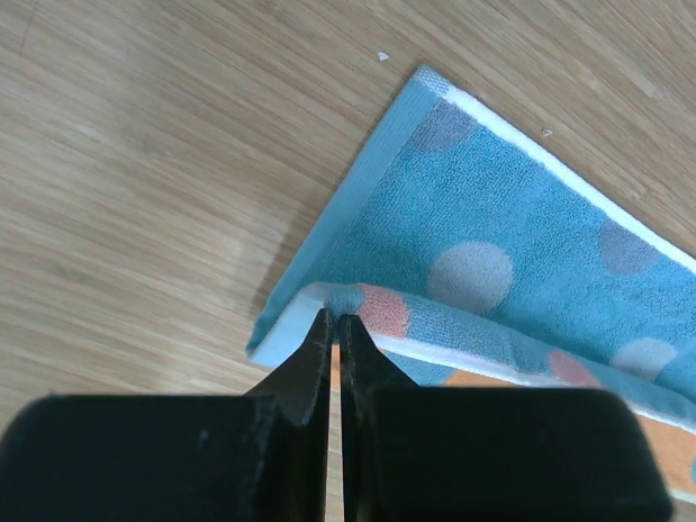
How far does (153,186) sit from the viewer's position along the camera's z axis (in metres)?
0.18

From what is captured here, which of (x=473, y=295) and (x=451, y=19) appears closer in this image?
(x=451, y=19)

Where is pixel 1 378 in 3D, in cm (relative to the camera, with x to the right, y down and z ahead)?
(-16.7, 5.7, 21.1)

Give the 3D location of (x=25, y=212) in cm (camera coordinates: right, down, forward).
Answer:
(-13.1, -2.0, 17.8)

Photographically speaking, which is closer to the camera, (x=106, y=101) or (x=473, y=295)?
(x=106, y=101)

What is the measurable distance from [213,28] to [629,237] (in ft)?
0.72

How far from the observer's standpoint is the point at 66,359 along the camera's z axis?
0.21m

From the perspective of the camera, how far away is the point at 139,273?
198mm

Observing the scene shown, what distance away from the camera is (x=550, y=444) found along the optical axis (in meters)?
0.03

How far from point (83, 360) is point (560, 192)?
9.60 inches

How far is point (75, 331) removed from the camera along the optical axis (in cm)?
20.5

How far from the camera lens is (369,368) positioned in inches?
3.69

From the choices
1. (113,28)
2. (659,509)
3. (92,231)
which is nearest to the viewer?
(659,509)

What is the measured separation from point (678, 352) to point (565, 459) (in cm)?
30.8

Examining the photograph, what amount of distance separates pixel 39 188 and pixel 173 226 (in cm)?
5.2

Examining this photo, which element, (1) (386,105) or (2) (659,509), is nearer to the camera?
(2) (659,509)

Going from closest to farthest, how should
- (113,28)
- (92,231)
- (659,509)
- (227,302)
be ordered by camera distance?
(659,509) < (113,28) < (92,231) < (227,302)

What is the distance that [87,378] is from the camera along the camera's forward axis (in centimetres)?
21.8

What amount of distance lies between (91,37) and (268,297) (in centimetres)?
12.3

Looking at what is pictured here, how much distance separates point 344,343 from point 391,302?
6.4 cm

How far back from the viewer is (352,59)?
17.1cm

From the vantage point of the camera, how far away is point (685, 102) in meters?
0.20

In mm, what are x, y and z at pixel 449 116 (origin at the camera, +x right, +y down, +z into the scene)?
(43, -61, 185)
